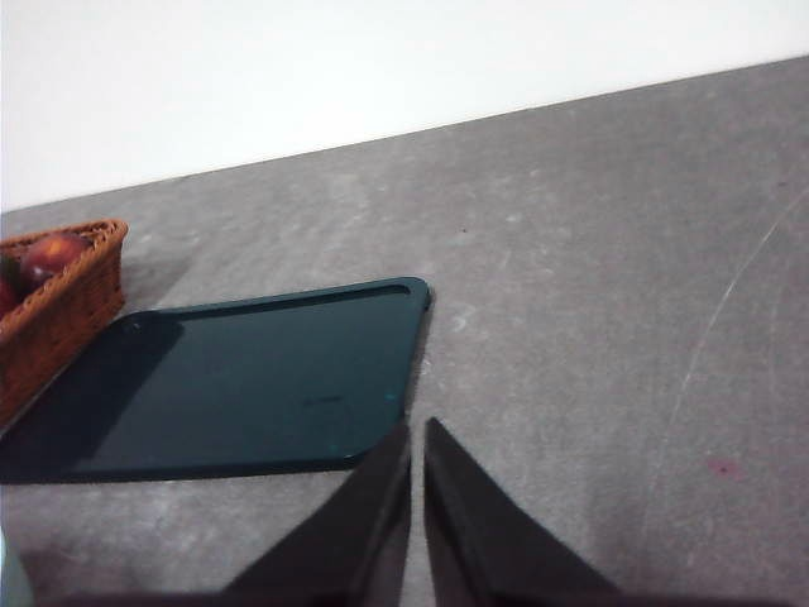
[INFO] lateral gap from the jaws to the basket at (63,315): Left by 0.26 m
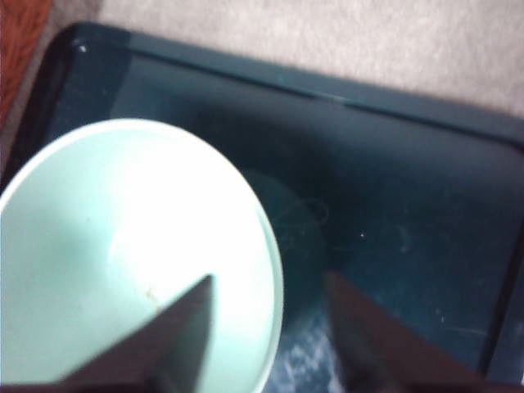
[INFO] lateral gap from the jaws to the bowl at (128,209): Left by 0.07 m
